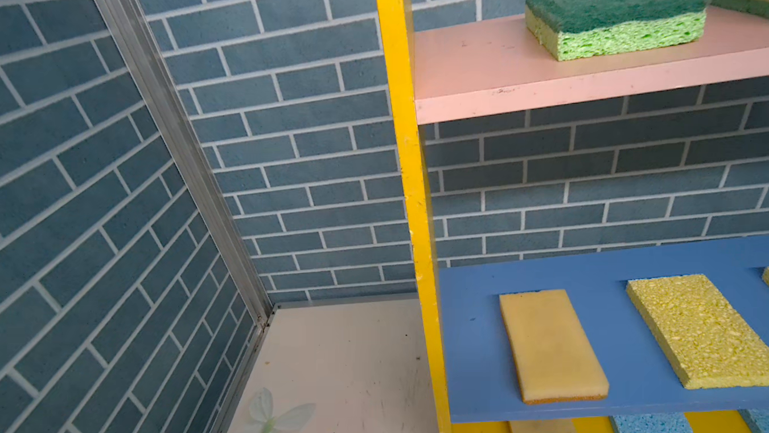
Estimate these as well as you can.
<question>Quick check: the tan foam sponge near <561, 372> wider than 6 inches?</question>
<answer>no</answer>
